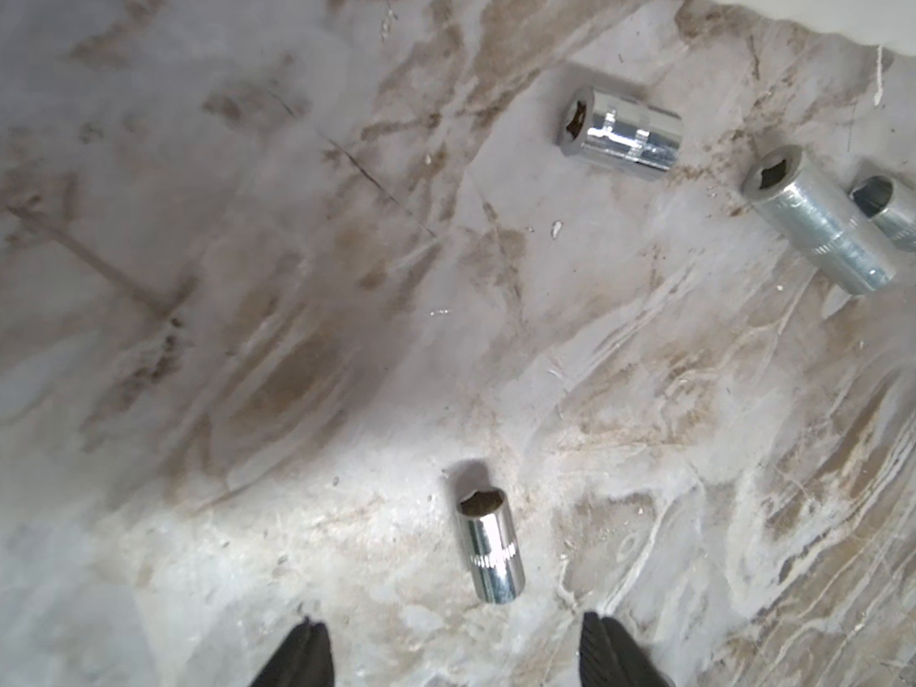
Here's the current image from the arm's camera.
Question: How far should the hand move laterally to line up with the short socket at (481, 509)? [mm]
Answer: 5 to the right

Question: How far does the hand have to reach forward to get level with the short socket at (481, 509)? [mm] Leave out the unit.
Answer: 41

